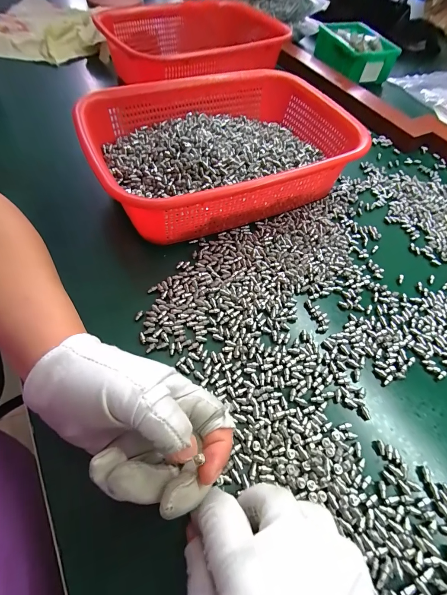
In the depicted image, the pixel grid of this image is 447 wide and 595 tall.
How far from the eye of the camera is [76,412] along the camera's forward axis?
0.524ft

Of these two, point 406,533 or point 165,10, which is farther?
point 165,10

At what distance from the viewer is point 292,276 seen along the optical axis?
28.7 cm

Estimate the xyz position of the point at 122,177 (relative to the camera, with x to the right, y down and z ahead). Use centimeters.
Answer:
(-10.8, -12.8, 30.9)

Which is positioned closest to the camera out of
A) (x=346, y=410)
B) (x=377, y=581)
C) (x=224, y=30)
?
(x=377, y=581)

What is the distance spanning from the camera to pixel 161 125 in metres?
0.360

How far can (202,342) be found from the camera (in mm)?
247

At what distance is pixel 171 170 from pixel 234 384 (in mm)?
224

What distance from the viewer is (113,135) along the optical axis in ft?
1.146

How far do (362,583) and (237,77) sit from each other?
485 millimetres

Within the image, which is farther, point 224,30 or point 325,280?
point 224,30

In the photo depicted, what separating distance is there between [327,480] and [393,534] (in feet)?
0.159

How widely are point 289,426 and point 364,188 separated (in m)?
0.318

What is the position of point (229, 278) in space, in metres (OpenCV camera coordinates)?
(0.006, -0.019, 0.283)

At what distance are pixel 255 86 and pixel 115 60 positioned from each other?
0.237 meters

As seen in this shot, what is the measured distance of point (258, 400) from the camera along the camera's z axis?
0.734 feet

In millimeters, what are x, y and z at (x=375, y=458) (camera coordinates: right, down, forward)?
(110, 117, 211)

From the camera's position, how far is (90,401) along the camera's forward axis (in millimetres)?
152

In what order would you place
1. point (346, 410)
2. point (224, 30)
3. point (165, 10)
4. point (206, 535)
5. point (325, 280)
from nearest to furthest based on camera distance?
point (206, 535) → point (346, 410) → point (325, 280) → point (165, 10) → point (224, 30)

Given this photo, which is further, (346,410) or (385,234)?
(385,234)

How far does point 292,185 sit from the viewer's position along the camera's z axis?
29.8 cm

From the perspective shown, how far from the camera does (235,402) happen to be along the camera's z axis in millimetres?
221

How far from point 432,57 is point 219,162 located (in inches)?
28.36
